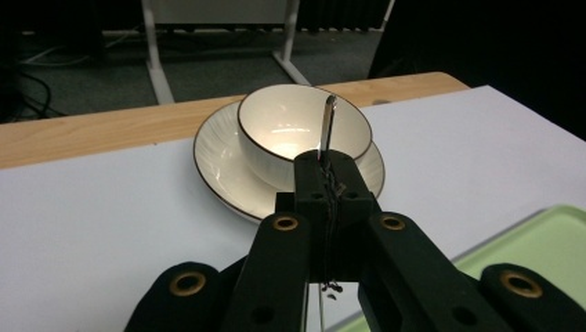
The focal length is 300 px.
depth at the spot at pixel [489, 35]: 42.3 inches
the spot at pixel [151, 246] z distance from camera: 8.9 inches
depth offset the spot at pixel [256, 29] relative to the spot at pixel [484, 202]: 70.8 inches
camera-to-spot at pixel [213, 114] distance: 11.8 inches
lens-to-spot at pixel [452, 231] distance: 11.4 inches
real distance the spot at pixel [213, 114] to the spot at pixel [256, 29]: 80.8 inches
lens-to-spot at pixel [28, 246] distance: 8.2 inches
